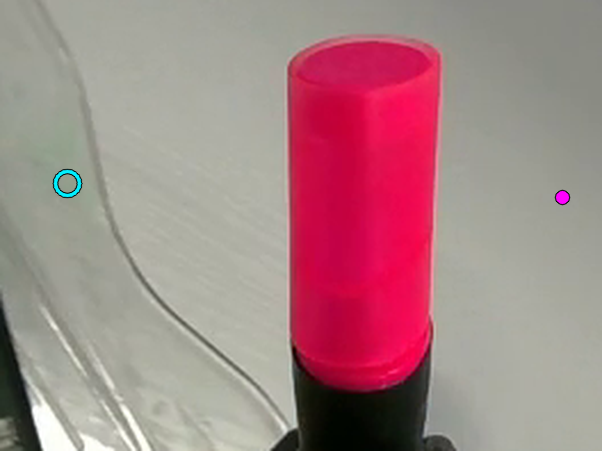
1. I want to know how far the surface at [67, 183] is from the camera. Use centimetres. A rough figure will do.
Estimated at 28 cm.
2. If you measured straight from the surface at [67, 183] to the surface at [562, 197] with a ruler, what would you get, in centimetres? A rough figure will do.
Best guess: 24 cm.
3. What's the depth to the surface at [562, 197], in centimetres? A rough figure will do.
42 cm from the camera.
